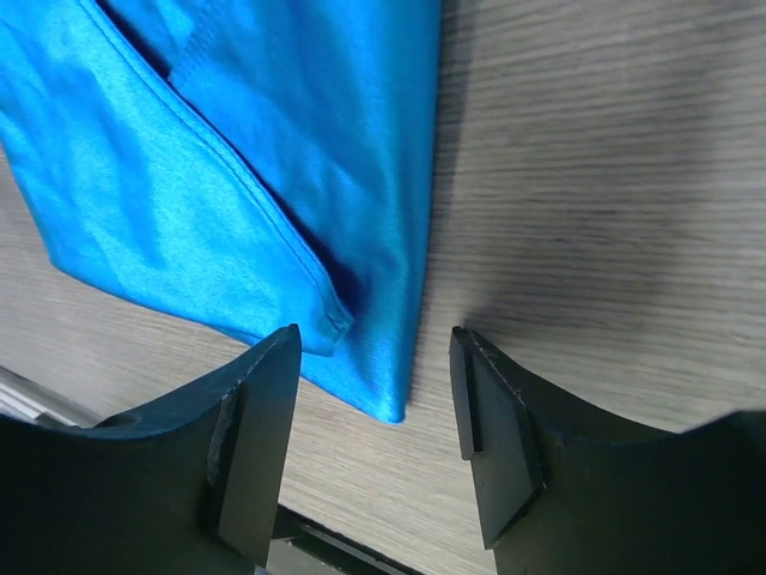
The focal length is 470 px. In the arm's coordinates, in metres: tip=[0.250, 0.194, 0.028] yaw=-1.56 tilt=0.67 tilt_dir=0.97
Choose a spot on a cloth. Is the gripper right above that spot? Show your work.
Cloth: pixel (219, 158)
Spot straight below the gripper: (387, 333)
Gap right in the picture: about -0.070 m
Gap up in the picture: about 0.047 m
Picture right, in the arm's axes = (cos(yaw), sin(yaw)) = (cos(-1.56), sin(-1.56)) = (0.011, -1.000)
Picture up, in the arm's axes = (-sin(yaw), cos(yaw)) = (1.000, 0.011)
Move = gap right * picture right + gap up * picture up = -0.070 * (0.011, -1.000) + 0.047 * (1.000, 0.011) = (0.046, 0.071) m
Goal = tip + move = (0.250, 0.194) + (0.046, 0.071) = (0.296, 0.265) m
Distance to move = sqrt(0.046^2 + 0.071^2) = 0.085 m
Lined up (within 0.02 m)? 0.085 >= 0.02, so no
